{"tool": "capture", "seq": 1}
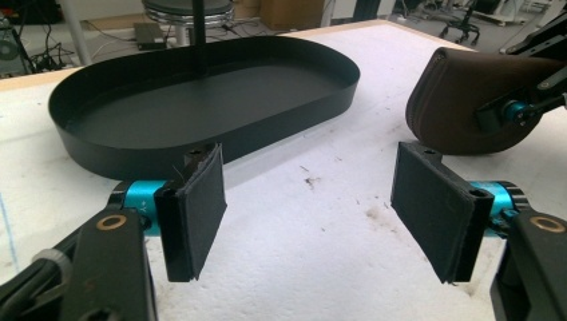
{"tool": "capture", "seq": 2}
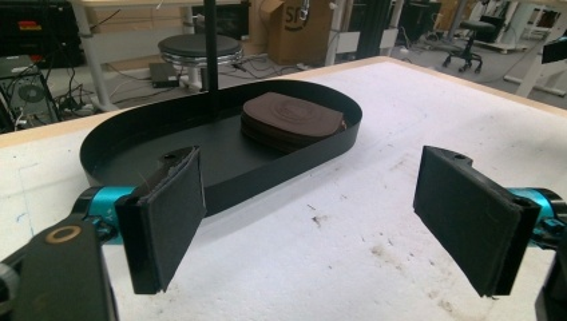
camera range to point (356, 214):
10 in
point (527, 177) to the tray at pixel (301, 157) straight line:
10 in
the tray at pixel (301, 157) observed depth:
11 in
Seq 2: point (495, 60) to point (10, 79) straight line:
164 in
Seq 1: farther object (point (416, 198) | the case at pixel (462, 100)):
The case at pixel (462, 100)
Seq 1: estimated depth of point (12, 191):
7 in
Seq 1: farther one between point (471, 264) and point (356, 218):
Point (356, 218)
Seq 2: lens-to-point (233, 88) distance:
14 in
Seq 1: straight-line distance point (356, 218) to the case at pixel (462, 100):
5 in
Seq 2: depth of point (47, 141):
12 in
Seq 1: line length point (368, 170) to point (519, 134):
6 in
